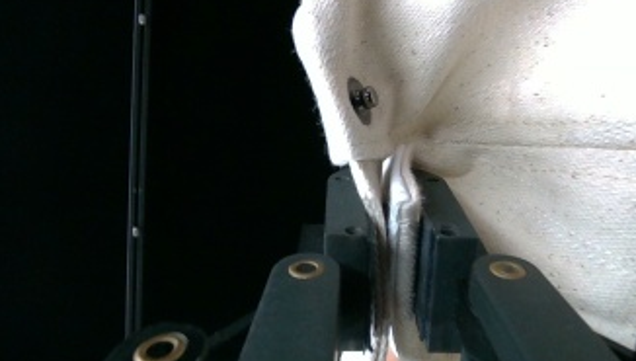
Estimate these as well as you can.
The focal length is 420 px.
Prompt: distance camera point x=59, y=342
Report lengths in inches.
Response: 43.1 inches

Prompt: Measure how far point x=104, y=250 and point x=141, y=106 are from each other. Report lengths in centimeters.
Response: 37.5 centimeters

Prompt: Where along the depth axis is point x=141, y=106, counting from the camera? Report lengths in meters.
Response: 1.073 meters

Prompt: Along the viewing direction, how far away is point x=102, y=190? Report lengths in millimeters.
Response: 1081 millimeters

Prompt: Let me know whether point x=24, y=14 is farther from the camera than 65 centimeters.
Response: yes

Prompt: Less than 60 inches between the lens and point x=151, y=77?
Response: yes

